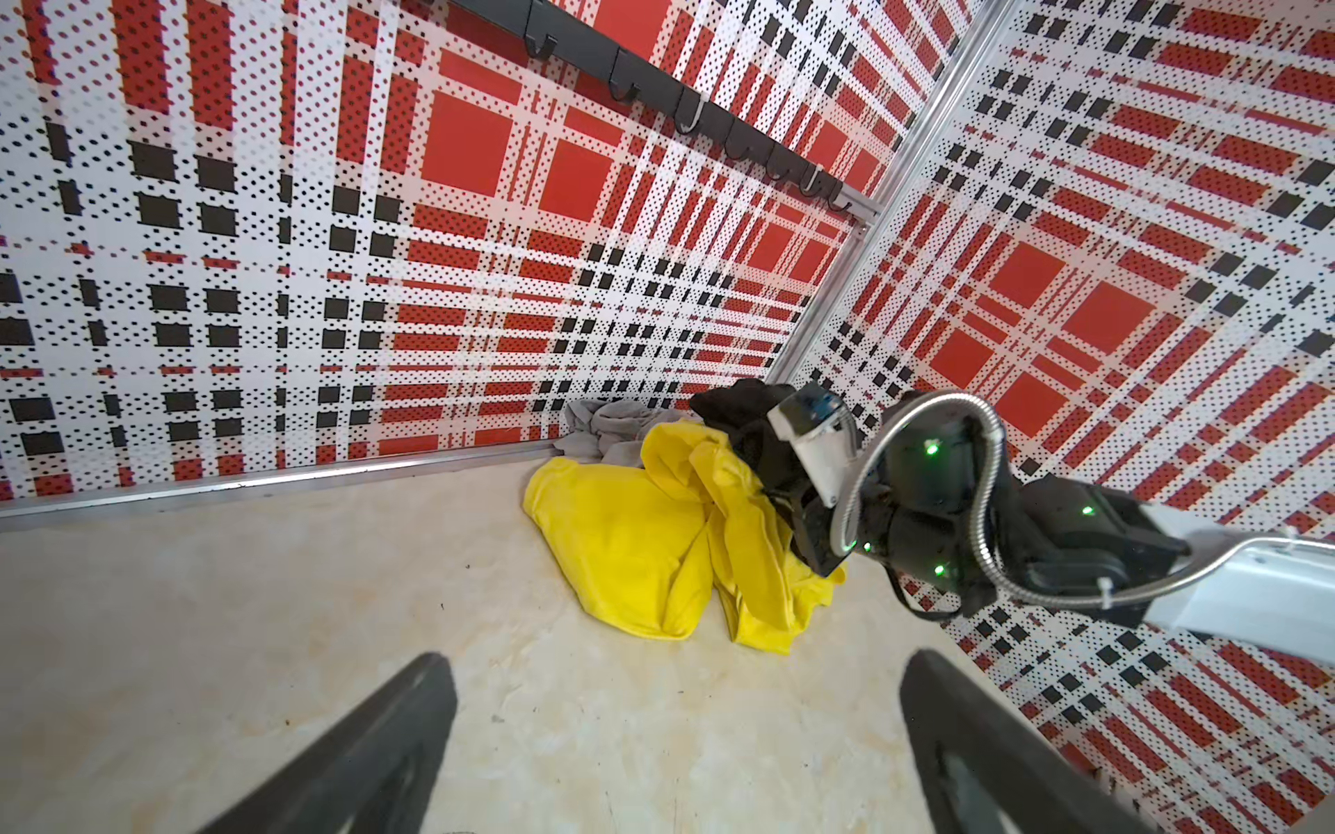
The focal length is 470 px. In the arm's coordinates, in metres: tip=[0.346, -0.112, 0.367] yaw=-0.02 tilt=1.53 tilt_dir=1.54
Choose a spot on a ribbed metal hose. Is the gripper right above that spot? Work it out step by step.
Ribbed metal hose: pixel (1198, 568)
Spot straight below the gripper: below the picture
Error right in the picture ≈ 0.316 m
Error up in the picture ≈ 0.128 m
Picture right, in the arm's axes = (cos(yaw), sin(yaw)) = (cos(-0.02), sin(-0.02)) = (1.000, -0.020)
Picture up, in the arm's axes = (-sin(yaw), cos(yaw)) = (0.020, 1.000)
Move = error right * picture right + error up * picture up = 0.316 * (1.000, -0.020) + 0.128 * (0.020, 1.000) = (0.319, 0.122) m
Target = tip + move = (0.346, -0.112) + (0.319, 0.122) = (0.665, 0.010) m
Length of the move = sqrt(0.319^2 + 0.122^2) = 0.342 m
Lined up (within 0.02 m)? 0.342 >= 0.02, so no
